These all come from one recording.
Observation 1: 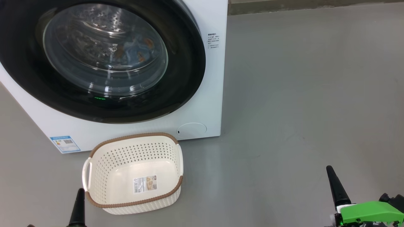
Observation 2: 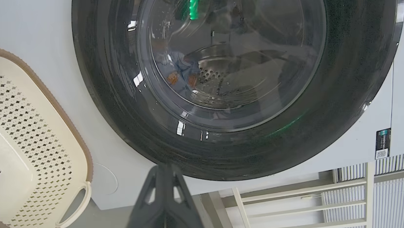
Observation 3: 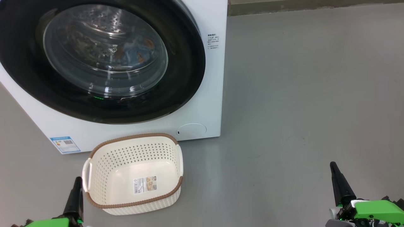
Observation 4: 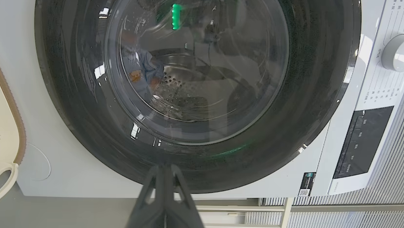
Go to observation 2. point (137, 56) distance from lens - 41 centimetres.
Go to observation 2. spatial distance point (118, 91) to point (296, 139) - 31 centimetres.
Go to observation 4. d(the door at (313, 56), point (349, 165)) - 23 centimetres.
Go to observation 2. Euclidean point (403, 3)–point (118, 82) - 40 centimetres.
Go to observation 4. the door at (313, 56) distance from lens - 36 centimetres.
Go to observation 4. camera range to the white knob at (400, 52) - 37 centimetres.
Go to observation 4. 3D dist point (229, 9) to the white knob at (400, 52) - 25 centimetres.
